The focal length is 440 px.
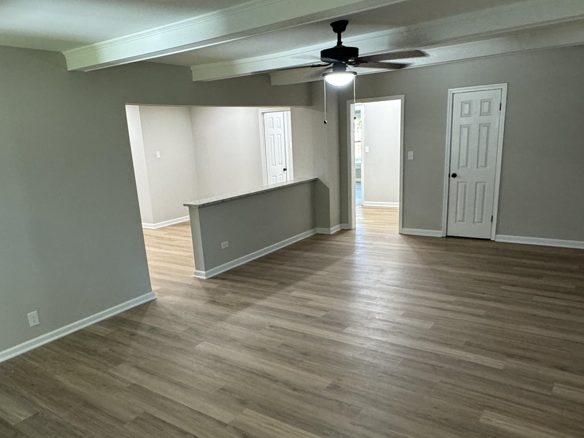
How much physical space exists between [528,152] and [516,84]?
0.86 m

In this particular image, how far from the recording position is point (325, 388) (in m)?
2.82

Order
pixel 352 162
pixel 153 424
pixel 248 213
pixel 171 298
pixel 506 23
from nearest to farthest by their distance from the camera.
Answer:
pixel 153 424, pixel 506 23, pixel 171 298, pixel 248 213, pixel 352 162

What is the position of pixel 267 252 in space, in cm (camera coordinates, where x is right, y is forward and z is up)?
(-37, 608, -49)

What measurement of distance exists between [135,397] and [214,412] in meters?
0.58

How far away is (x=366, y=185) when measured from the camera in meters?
9.29

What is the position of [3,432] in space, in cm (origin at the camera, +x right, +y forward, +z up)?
(-173, 243, -128)

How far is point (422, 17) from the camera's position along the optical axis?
3513 millimetres

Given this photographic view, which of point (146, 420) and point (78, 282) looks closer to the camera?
point (146, 420)

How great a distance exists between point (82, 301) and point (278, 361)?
6.46ft

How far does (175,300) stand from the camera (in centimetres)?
447

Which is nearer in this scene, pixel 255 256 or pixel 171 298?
pixel 171 298

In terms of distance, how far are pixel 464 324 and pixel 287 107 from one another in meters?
4.15

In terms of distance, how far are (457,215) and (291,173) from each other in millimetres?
3305

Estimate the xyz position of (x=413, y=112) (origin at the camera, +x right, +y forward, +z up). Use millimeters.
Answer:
(1688, 6630, 1460)

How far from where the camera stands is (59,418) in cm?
256

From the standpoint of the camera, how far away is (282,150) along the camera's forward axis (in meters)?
9.12

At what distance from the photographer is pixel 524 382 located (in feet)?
9.38

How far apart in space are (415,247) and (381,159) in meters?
3.26

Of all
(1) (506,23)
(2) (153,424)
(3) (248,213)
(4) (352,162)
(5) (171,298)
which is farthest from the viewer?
(4) (352,162)

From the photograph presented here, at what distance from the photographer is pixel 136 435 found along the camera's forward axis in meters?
2.39

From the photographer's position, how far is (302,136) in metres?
6.98

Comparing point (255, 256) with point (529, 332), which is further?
point (255, 256)
